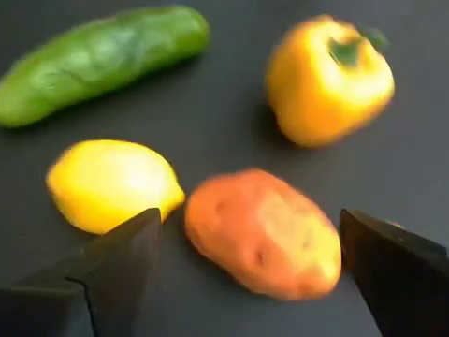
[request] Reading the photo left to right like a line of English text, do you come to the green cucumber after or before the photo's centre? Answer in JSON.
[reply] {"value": "before"}
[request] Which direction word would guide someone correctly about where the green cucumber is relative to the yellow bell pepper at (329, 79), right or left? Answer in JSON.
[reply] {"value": "left"}
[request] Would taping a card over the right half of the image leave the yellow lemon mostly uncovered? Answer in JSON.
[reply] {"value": "yes"}
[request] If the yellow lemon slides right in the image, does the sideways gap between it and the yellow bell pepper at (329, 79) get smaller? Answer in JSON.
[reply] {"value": "yes"}
